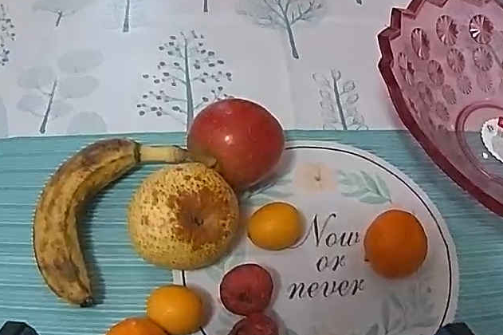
Is the yellow pear small enough across to fit between gripper fingers set to 1 in? Answer yes or no. no
Is the red apple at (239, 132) narrow enough for fingers limited to a 6 in opening? Answer yes or no. yes
Is the red apple down or up from the yellow pear as it appears in the image? up
